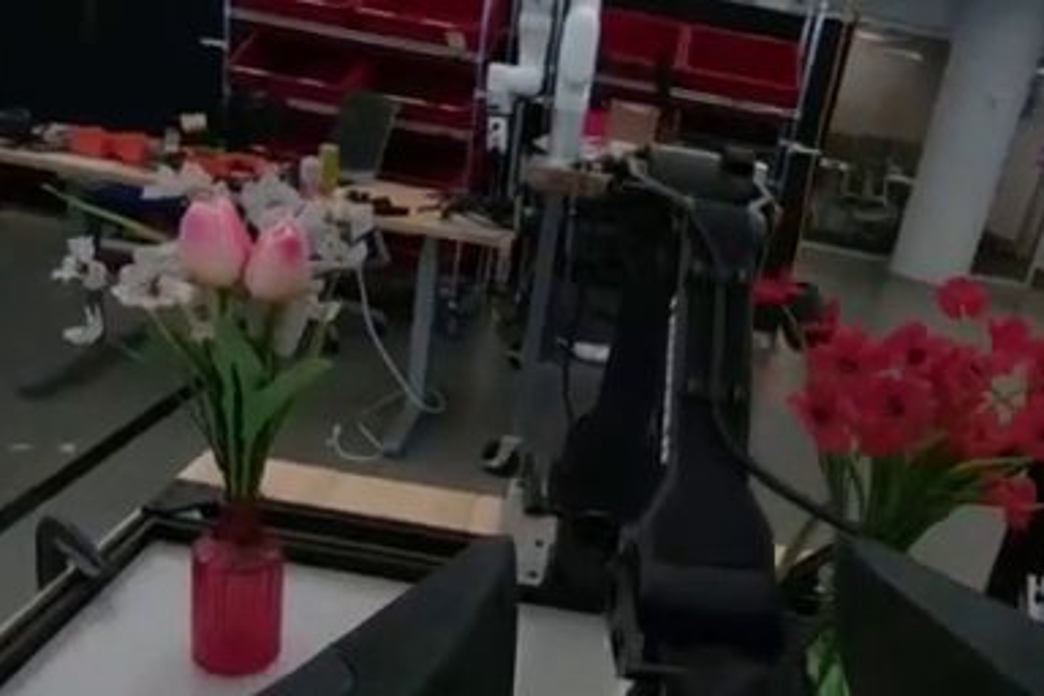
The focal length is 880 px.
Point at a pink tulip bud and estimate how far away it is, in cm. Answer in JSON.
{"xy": [210, 229], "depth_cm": 45.3}
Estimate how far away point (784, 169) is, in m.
4.285
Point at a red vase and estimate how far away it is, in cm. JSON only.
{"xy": [235, 555], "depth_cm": 58.6}
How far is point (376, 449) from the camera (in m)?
2.919
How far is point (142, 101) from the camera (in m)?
3.654
